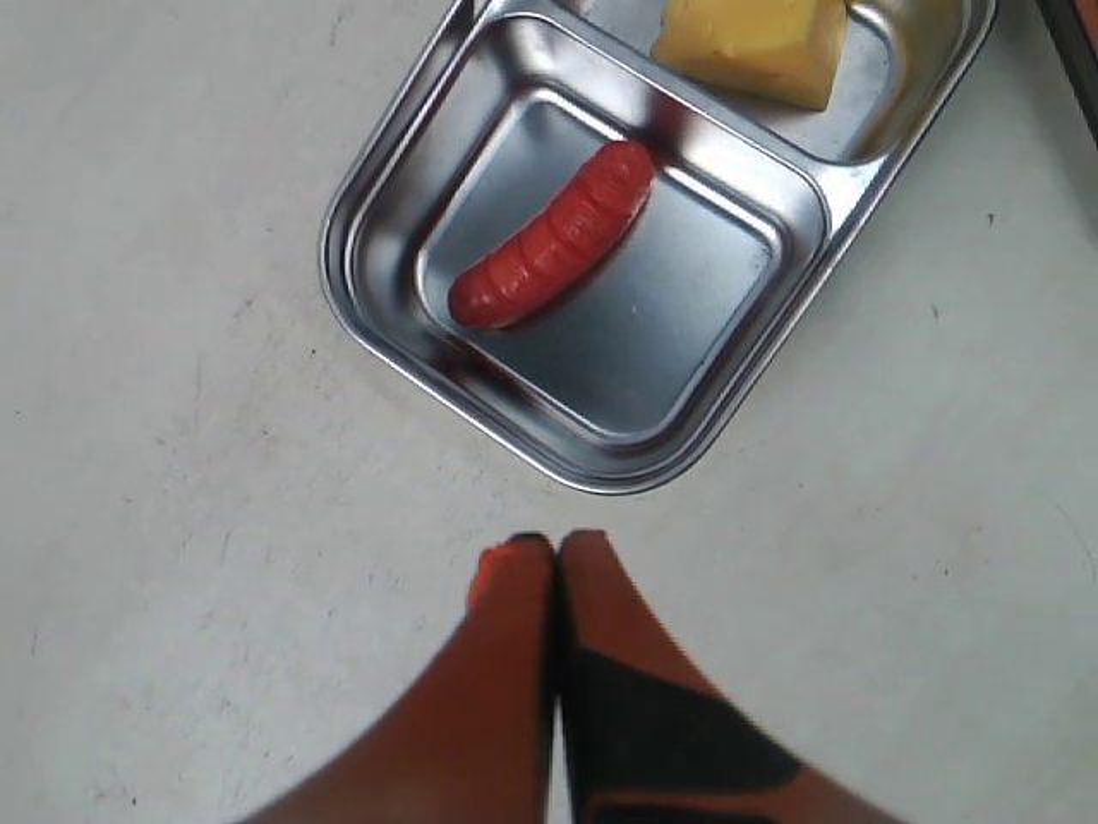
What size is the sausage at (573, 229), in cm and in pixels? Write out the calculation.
True size ≈ 9.1 cm
Opposite edges: (467, 325), (650, 160)
Apparent size = √((650 - 467)² + (325 - 160)²) = 246 px
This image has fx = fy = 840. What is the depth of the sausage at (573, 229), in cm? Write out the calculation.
Distance from the camera = focal length × true size / apparent size = 840 × 9.1 / 246 = 31.1 cm
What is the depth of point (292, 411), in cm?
34.1
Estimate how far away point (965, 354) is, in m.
0.30
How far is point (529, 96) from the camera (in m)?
0.33
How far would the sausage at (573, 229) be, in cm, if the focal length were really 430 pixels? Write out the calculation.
Distance from the camera = focal length × true size / apparent size = 430 × 9.1 / 246 = 15.9 cm
